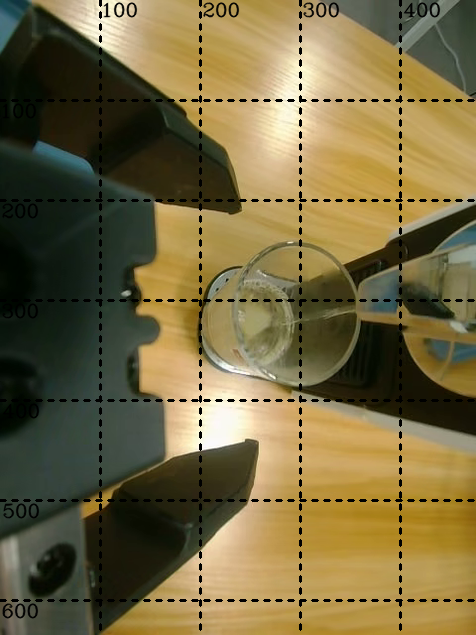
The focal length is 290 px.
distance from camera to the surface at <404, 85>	33.3 cm
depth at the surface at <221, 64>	26.6 cm
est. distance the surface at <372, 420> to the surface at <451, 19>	267.4 cm
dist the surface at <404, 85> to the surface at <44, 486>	48.1 cm
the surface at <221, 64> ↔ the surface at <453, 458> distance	46.0 cm
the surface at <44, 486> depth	4.0 cm
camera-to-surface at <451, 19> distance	158.7 cm
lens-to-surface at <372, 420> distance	14.7 cm
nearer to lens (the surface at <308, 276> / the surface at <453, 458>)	the surface at <308, 276>
